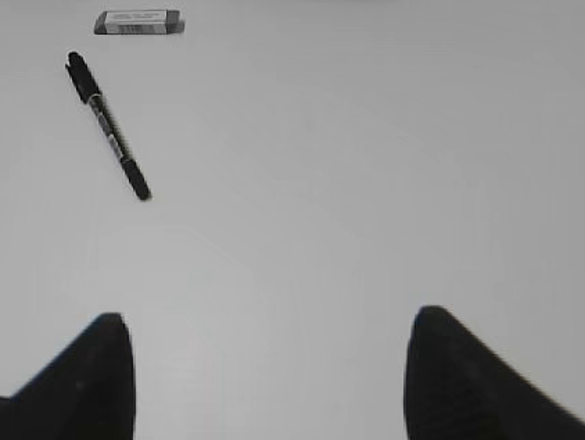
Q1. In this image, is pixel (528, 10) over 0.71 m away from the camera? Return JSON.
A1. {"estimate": false}

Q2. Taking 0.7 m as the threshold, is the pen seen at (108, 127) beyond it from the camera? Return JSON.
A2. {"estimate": false}

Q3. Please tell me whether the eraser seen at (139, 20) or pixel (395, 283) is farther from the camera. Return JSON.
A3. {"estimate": "eraser seen at (139, 20)"}

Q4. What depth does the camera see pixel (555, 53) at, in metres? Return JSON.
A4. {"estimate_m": 0.470}

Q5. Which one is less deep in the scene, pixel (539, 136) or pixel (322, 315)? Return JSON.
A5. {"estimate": "pixel (322, 315)"}

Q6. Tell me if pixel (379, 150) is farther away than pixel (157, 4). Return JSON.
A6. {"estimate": false}

